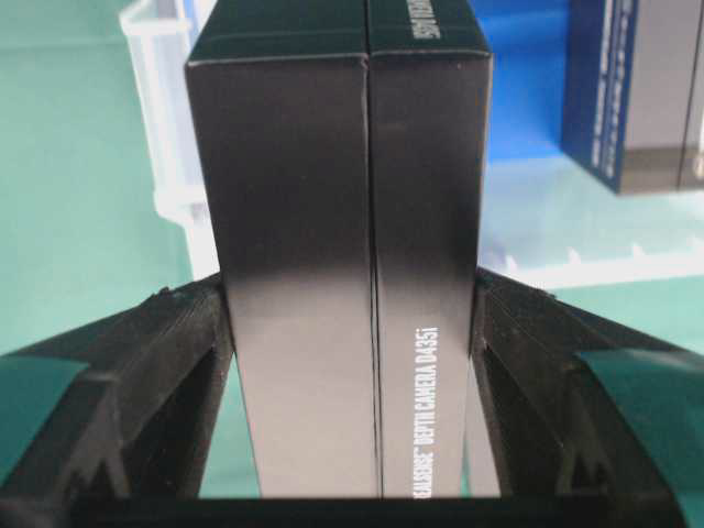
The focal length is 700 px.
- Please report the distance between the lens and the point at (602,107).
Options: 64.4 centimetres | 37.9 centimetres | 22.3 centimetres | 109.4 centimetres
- 37.9 centimetres
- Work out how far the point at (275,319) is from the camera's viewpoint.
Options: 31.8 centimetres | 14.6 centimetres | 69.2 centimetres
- 14.6 centimetres
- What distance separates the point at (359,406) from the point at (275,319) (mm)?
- 30 millimetres
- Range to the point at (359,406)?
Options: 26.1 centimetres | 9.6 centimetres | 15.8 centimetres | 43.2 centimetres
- 15.8 centimetres
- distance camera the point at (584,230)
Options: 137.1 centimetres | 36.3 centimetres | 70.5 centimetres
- 36.3 centimetres
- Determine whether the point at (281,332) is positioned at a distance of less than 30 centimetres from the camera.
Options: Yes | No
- Yes
